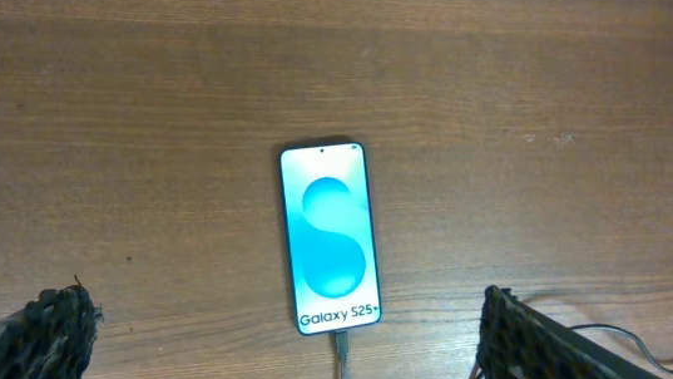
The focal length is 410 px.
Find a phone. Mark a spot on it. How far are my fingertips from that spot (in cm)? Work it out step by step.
Where the fingertips would meet: at (291, 312), depth ≈ 9.5 cm
Phone: at (323, 171), depth ≈ 34.7 cm
Ahead = object depth − fingertip depth = 34.7 − 9.5 = 25.2 cm
Right of the fingertips ≈ 2.5 cm
Down from the fingertips ≈ -3.1 cm
Total distance = √(ahead² + right² + down²) = √(25.2² + 2.5² + (-3.1)²) = 25.5 cm
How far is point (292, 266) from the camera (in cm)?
34.2
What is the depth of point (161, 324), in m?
0.33
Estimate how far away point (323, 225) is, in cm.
34.6
